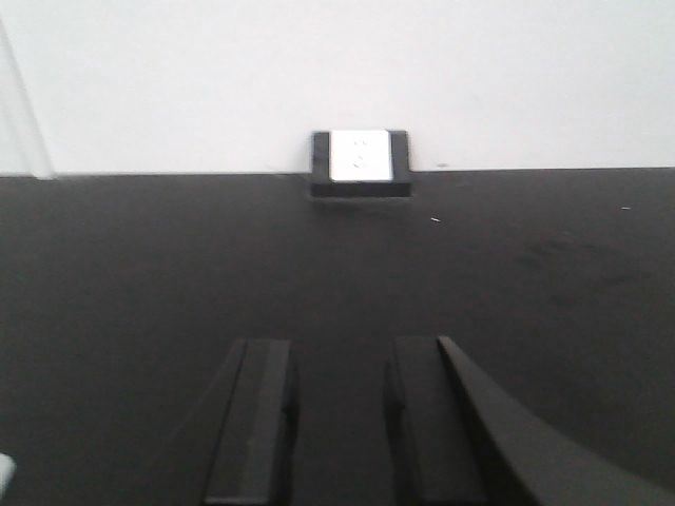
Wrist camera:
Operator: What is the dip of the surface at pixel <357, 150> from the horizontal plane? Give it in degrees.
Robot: 32°
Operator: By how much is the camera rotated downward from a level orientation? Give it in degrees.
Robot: 34°
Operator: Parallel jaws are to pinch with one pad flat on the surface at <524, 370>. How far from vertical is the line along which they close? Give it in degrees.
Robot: 0°
